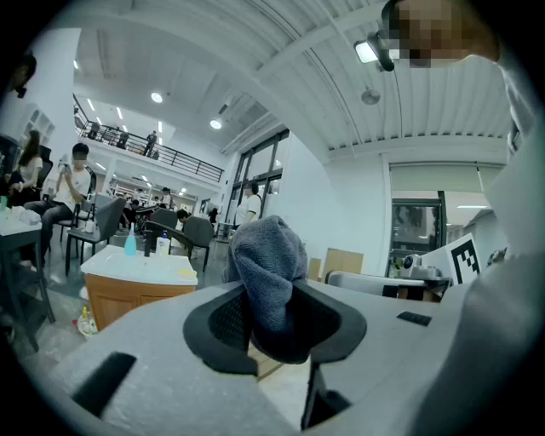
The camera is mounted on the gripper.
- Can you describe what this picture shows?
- A black two-fingered gripper holds a bunched blue-grey cloth over a pale table in a large, high-ceilinged room with people, chairs and tables in the background.
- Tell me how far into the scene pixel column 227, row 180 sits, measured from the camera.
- 5.76 m
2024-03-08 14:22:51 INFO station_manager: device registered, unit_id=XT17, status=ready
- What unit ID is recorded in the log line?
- XT17
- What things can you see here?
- A gripper, a cloth, tables, chairs, bottles, people, ceiling lights, a balcony railing and a black-and-white marker.
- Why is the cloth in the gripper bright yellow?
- The cloth in the gripper isn't bright yellow; it is blue-grey.
